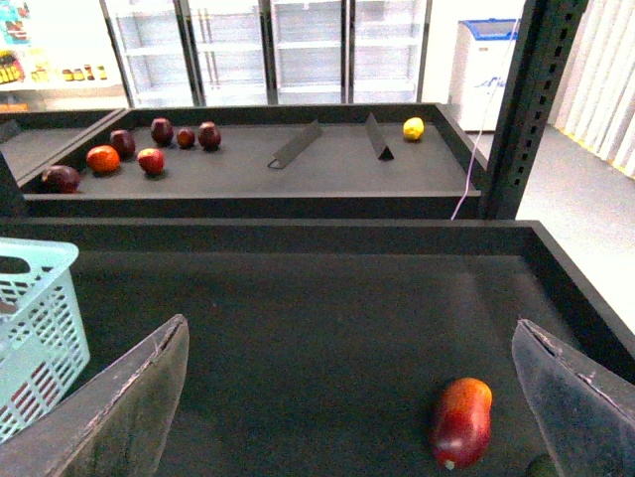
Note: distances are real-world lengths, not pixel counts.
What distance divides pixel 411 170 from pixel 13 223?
98.0cm

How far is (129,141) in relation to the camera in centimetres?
126.6

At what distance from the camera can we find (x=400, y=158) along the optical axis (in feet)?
3.98

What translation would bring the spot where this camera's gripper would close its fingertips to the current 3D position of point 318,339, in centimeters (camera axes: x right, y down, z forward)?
(-0.6, 13.1, 53.3)

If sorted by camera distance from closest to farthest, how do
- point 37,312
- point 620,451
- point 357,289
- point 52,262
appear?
point 620,451
point 37,312
point 52,262
point 357,289

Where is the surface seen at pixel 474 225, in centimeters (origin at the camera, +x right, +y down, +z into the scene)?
(31.3, -3.6, 78.5)

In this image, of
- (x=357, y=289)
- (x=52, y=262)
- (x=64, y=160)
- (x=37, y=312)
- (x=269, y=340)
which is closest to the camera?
(x=37, y=312)

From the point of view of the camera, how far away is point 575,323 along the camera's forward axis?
0.63m

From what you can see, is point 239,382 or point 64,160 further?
point 64,160

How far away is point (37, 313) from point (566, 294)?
2.520 feet

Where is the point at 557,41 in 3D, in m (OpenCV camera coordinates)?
(0.375, -0.316, 0.612)

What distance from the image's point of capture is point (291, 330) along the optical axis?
64.8 cm

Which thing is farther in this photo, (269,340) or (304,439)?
(269,340)

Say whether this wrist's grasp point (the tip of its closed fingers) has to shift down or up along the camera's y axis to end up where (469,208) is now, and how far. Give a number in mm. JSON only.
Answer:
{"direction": "up", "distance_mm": 100}

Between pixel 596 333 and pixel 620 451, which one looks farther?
pixel 596 333

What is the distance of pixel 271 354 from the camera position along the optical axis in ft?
2.00

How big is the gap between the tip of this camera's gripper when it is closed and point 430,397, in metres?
0.50

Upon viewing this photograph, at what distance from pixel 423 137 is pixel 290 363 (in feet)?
3.41

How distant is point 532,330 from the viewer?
93mm

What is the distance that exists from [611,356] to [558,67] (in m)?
0.45

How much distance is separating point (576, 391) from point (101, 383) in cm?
9.2

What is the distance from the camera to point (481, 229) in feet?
2.57

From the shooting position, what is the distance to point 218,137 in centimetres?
130.5

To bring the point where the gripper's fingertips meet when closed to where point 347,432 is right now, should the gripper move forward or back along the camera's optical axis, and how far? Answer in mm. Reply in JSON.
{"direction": "forward", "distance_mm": 397}

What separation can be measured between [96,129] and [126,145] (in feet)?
0.46

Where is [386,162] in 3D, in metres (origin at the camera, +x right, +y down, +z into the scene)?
(0.207, -0.243, 1.192)

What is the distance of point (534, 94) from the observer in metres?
0.66
